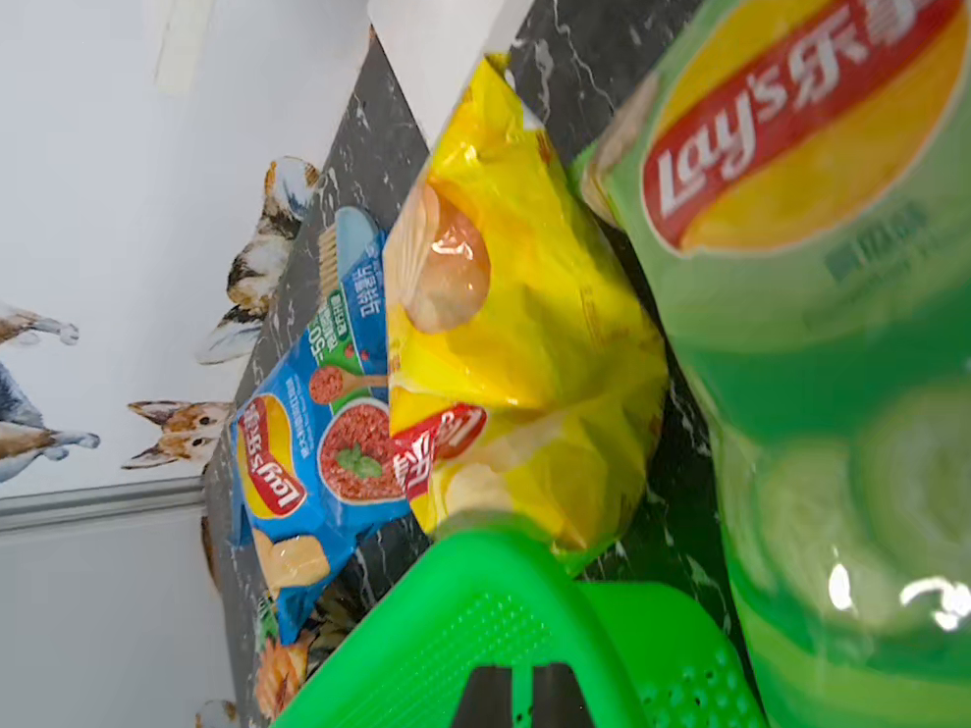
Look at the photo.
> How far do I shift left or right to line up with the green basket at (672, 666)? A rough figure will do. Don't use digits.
right by five centimetres
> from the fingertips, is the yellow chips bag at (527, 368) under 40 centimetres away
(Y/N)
Y
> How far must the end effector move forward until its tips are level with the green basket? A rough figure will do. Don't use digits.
eight centimetres
